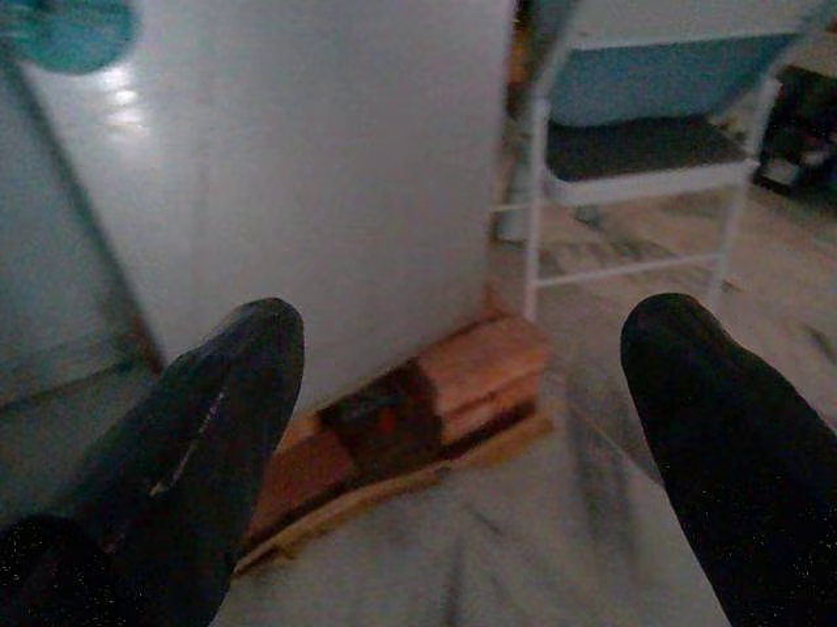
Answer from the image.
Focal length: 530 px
the brick at column 478, row 362 - width: 9.6cm
the brick at column 478, row 362 distance to camera: 80.0cm
